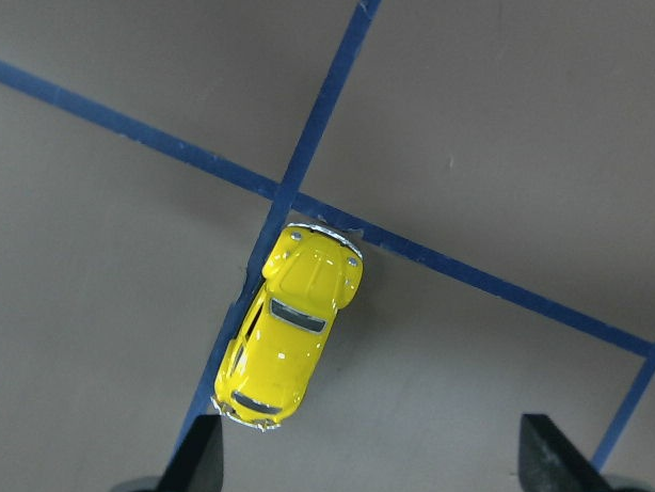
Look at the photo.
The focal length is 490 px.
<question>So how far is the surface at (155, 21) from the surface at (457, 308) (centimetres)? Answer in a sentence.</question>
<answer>The distance separating the surface at (155, 21) and the surface at (457, 308) is roughly 19.8 cm.</answer>
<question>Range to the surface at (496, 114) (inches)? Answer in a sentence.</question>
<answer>In this image, the depth of the surface at (496, 114) is roughly 9.4 in.</answer>
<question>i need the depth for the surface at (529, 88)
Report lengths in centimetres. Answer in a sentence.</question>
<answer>The surface at (529, 88) has a depth from the camera of 23.7 cm.</answer>
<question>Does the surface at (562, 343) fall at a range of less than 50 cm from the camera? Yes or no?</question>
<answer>yes</answer>
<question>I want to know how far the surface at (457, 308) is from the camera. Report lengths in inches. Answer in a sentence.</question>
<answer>The surface at (457, 308) is at a depth of 10.0 in.</answer>
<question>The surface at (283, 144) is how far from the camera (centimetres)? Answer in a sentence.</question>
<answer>Seen from the camera, the surface at (283, 144) lies at a depth of 23.4 cm.</answer>
